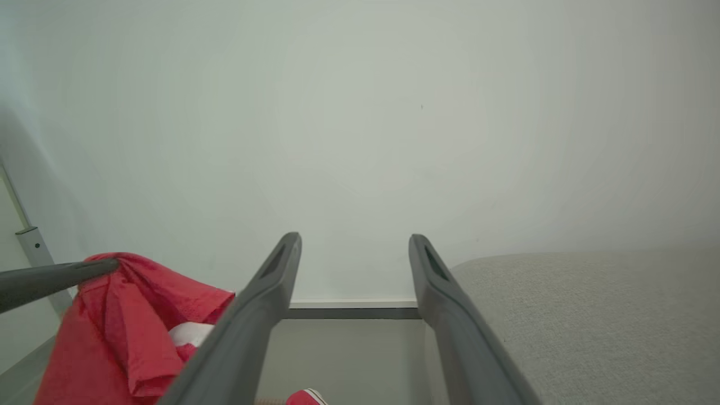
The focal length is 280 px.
* **more distant of the surface at (283, 181) / the surface at (118, 276):** The surface at (283, 181)
* **point-to-point distance the surface at (283, 181)–the surface at (151, 61):** 40.8 cm
* **true distance the surface at (113, 130) to the surface at (521, 307):** 97.8 cm
